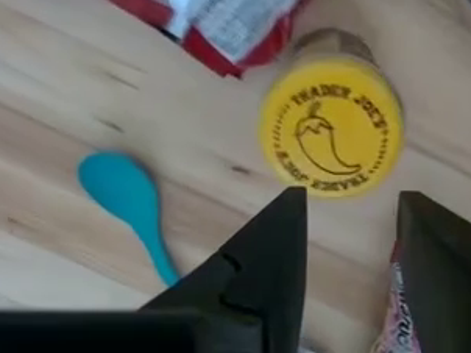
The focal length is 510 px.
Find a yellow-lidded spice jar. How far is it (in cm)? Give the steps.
Pixel: (332, 119)
Edge pixels: (275, 86), (400, 148)
Size in pixels = sqrt((400 - 275)**2 + (148 - 86)**2) = 140 px
True size ~ 4.5 cm
Depth = focal length * true size / size in pixels = 510 * 4.5 / 140 = 16.4 cm
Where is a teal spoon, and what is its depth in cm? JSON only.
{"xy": [117, 183], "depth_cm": 28.4}
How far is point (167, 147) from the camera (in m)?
0.288
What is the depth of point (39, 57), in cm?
27.6
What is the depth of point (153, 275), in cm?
31.1
